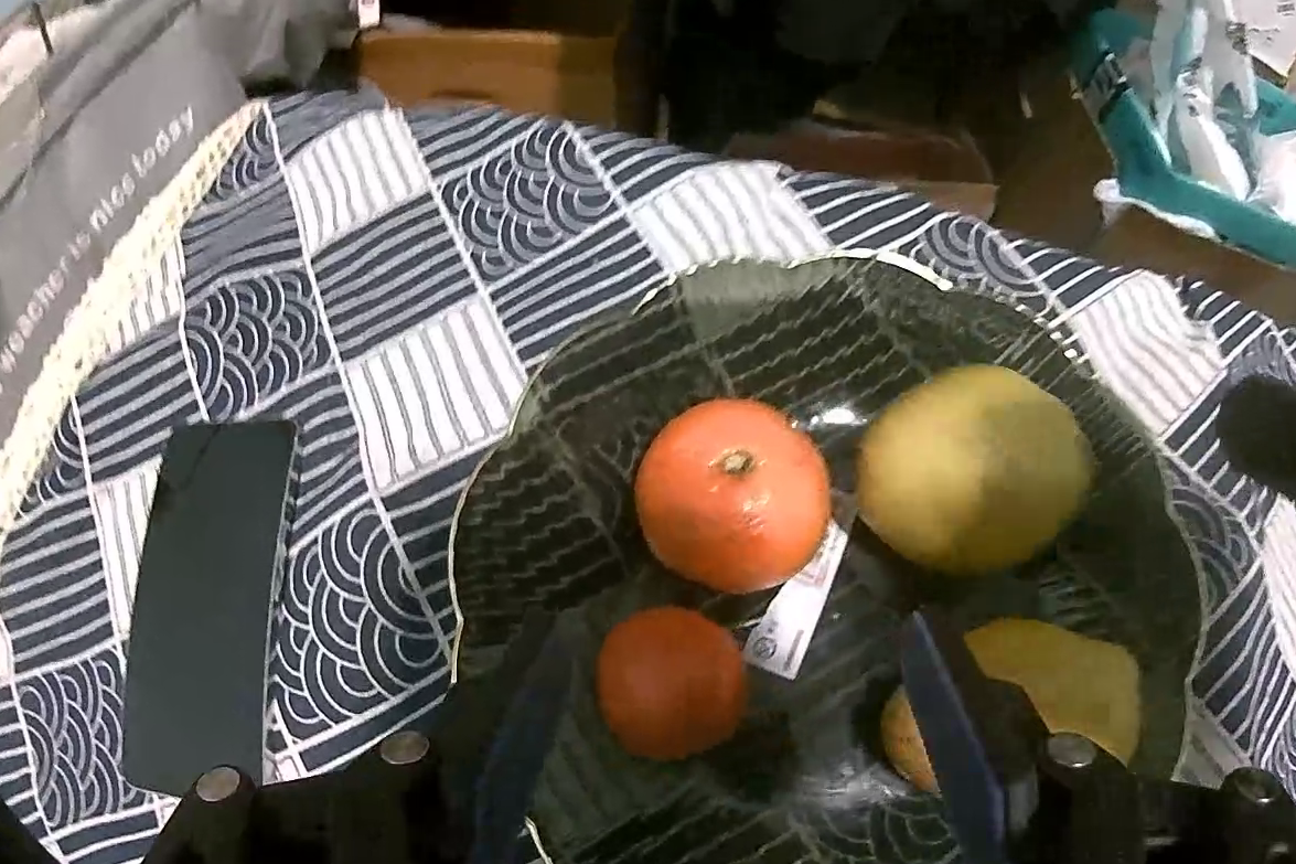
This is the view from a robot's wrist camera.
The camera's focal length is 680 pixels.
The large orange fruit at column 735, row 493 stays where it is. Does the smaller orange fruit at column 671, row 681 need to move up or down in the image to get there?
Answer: up
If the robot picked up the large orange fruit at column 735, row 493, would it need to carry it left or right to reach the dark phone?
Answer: left
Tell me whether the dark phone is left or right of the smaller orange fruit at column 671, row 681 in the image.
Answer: left
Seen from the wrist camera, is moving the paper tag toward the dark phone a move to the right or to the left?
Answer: left
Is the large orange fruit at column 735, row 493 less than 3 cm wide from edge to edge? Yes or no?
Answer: no
